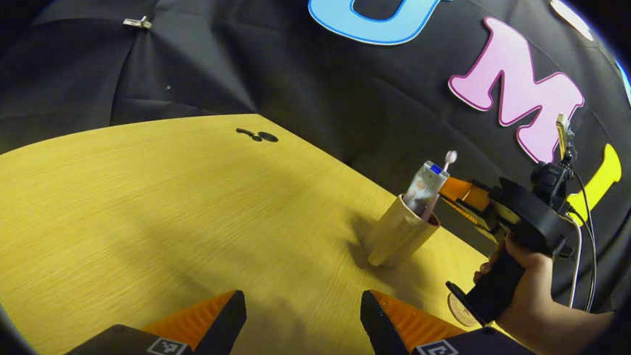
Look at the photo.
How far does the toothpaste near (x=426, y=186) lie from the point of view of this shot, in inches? 12
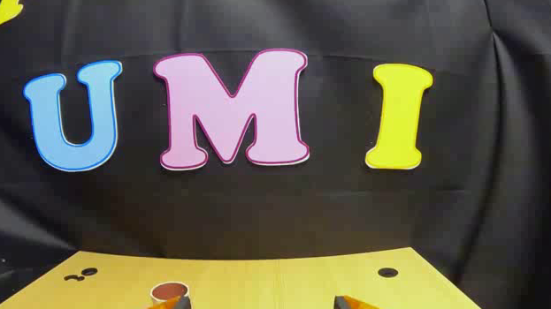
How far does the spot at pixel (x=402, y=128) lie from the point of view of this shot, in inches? 28
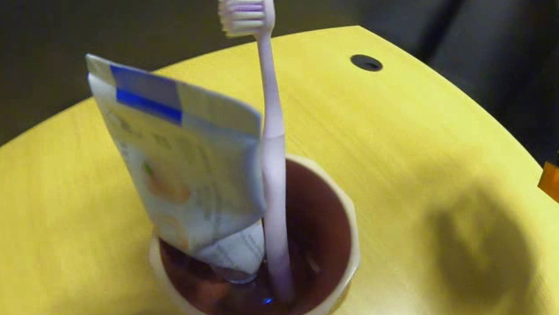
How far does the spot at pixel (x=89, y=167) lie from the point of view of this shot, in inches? 10
